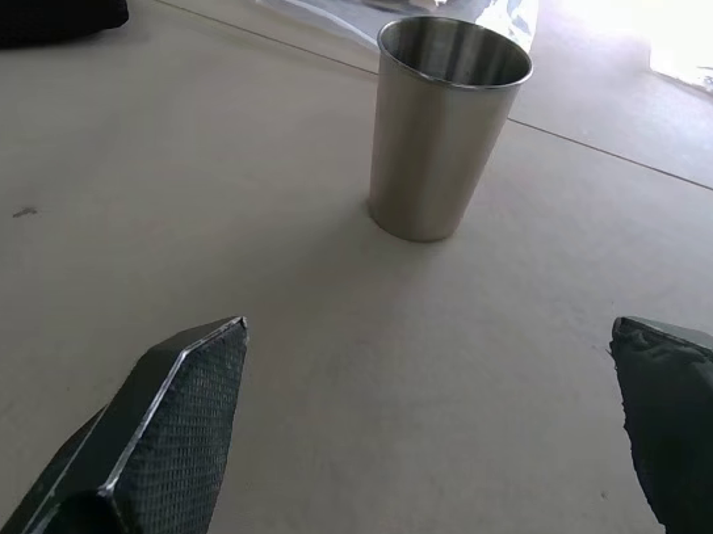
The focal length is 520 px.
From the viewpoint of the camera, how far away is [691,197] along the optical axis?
0.31 metres

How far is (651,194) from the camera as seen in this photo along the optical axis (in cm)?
30.6

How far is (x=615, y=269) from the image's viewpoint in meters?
0.25

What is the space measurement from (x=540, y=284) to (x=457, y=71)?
0.10m

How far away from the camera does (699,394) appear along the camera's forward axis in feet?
0.23

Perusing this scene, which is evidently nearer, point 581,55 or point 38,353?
point 38,353

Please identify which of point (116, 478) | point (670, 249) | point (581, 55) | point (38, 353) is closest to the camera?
point (116, 478)

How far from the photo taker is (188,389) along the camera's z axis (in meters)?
0.07

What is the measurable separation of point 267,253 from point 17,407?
3.98 inches

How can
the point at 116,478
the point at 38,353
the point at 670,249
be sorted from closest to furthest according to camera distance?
the point at 116,478 < the point at 38,353 < the point at 670,249

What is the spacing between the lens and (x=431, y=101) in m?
0.19

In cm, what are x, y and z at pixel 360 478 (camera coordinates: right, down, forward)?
(0.1, 6.5, 15.8)

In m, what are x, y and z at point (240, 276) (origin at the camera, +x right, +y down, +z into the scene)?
(-0.045, 0.004, 0.206)

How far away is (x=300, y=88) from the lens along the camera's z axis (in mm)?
314

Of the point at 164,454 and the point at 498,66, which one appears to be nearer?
the point at 164,454

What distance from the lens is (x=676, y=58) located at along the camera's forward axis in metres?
0.46

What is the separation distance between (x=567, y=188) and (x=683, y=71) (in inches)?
10.12

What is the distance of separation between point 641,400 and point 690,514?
0.066 feet

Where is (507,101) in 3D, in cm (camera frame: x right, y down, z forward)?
(5.9, -6.4, 20.0)

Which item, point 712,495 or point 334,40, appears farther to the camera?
point 334,40

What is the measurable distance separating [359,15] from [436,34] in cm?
17.6

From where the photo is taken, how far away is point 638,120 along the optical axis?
0.37 m
